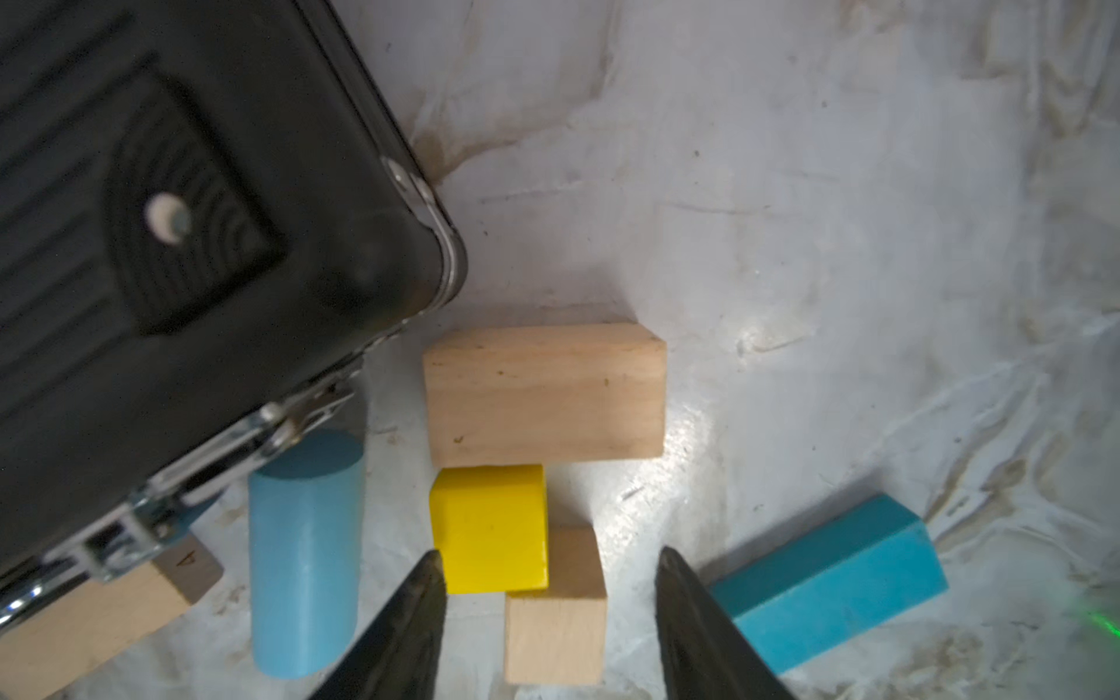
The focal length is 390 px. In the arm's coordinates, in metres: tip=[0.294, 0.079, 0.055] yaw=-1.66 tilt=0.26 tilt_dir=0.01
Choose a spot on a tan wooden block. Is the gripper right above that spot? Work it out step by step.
Tan wooden block: at (545, 394)
Going straight down, the gripper lands at: (555, 538)
Gap right in the picture: about -0.003 m
Gap up in the picture: about 0.039 m
Picture right, in the arm's axes = (cos(yaw), sin(yaw)) = (cos(-1.66), sin(-1.66)) = (-0.089, -0.996)
Picture up, in the arm's axes = (-sin(yaw), cos(yaw)) = (0.996, -0.089)
Move = gap right * picture right + gap up * picture up = -0.003 * (-0.089, -0.996) + 0.039 * (0.996, -0.089) = (0.039, 0.000) m
New position = tip + move = (0.294, 0.079) + (0.039, 0.000) = (0.333, 0.079) m
Distance to move = sqrt(0.039^2 + 0.000^2) = 0.039 m
Lined up (within 0.02 m)? 0.039 >= 0.02, so no
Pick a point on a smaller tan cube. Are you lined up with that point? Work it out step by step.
Smaller tan cube: at (555, 612)
Going straight down, the gripper lands at: (555, 538)
Gap right in the picture: about 0.000 m
Gap up in the picture: about -0.022 m
Picture right, in the arm's axes = (cos(yaw), sin(yaw)) = (cos(-1.66), sin(-1.66)) = (-0.089, -0.996)
Picture up, in the arm's axes = (-sin(yaw), cos(yaw)) = (0.996, -0.089)
Move = gap right * picture right + gap up * picture up = 0.000 * (-0.089, -0.996) + (-0.022) * (0.996, -0.089) = (-0.022, 0.002) m
New position = tip + move = (0.294, 0.079) + (-0.022, 0.002) = (0.272, 0.081) m
Distance to move = sqrt((-0.022)^2 + 0.002^2) = 0.022 m
Lined up (within 0.02 m)? 0.022 >= 0.02, so no
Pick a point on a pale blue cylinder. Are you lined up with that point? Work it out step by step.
Pale blue cylinder: at (305, 546)
Going straight down, the gripper lands at: (555, 538)
Gap right in the picture: about -0.069 m
Gap up in the picture: about -0.004 m
Picture right, in the arm's axes = (cos(yaw), sin(yaw)) = (cos(-1.66), sin(-1.66)) = (-0.089, -0.996)
Picture up, in the arm's axes = (-sin(yaw), cos(yaw)) = (0.996, -0.089)
Move = gap right * picture right + gap up * picture up = -0.069 * (-0.089, -0.996) + (-0.004) * (0.996, -0.089) = (0.002, 0.069) m
New position = tip + move = (0.294, 0.079) + (0.002, 0.069) = (0.296, 0.148) m
Distance to move = sqrt(0.002^2 + 0.069^2) = 0.069 m
Lined up (within 0.02 m)? 0.069 >= 0.02, so no
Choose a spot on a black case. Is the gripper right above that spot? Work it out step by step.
Black case: at (181, 243)
Going straight down, the gripper lands at: (555, 538)
Gap right in the picture: about -0.053 m
Gap up in the picture: about 0.071 m
Picture right, in the arm's axes = (cos(yaw), sin(yaw)) = (cos(-1.66), sin(-1.66)) = (-0.089, -0.996)
Picture up, in the arm's axes = (-sin(yaw), cos(yaw)) = (0.996, -0.089)
Move = gap right * picture right + gap up * picture up = -0.053 * (-0.089, -0.996) + 0.071 * (0.996, -0.089) = (0.075, 0.046) m
New position = tip + move = (0.294, 0.079) + (0.075, 0.046) = (0.369, 0.125) m
Distance to move = sqrt(0.075^2 + 0.046^2) = 0.088 m
Lined up (within 0.02 m)? 0.088 >= 0.02, so no
